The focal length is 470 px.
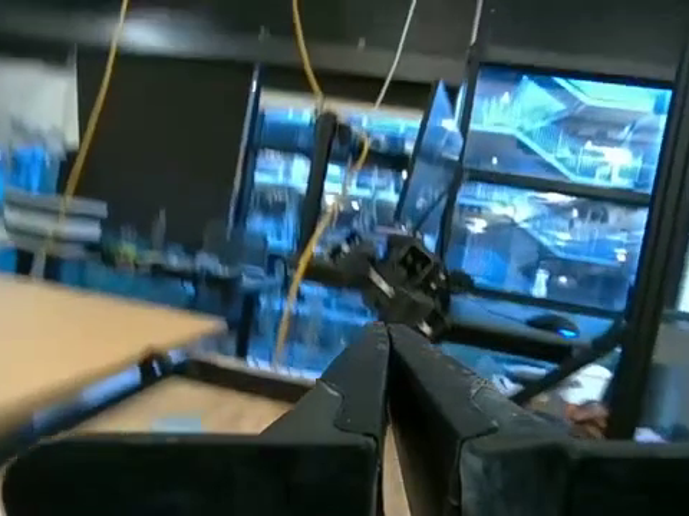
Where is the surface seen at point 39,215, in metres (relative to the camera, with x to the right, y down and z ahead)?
(-1.477, -0.205, 2.192)

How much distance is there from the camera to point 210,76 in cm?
336.8

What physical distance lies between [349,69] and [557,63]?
4.809ft

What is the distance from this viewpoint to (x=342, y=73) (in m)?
3.405

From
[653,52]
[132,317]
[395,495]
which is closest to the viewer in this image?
[395,495]

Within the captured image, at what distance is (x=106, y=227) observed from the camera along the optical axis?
2517 millimetres

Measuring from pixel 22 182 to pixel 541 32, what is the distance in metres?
3.951

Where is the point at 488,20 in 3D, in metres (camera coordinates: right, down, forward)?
(1.029, -1.698, 3.347)

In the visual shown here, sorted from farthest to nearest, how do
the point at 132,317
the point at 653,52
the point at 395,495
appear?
1. the point at 653,52
2. the point at 132,317
3. the point at 395,495

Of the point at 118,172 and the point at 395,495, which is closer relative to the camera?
the point at 395,495

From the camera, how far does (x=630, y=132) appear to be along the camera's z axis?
11.024ft

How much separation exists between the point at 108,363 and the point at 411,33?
10.838ft

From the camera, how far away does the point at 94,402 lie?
615mm

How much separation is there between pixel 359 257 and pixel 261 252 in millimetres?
2625

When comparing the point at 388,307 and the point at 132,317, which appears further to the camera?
the point at 132,317

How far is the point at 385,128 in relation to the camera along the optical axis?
339.8cm

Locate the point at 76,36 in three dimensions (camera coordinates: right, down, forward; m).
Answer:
(-2.021, -1.674, 3.433)

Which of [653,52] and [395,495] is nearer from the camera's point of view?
[395,495]

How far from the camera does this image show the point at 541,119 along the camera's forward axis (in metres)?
3.436

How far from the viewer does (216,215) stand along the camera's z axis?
3326 mm

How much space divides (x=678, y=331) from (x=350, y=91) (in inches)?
102.95

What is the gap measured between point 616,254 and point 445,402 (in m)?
3.855

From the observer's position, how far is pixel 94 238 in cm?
234.6
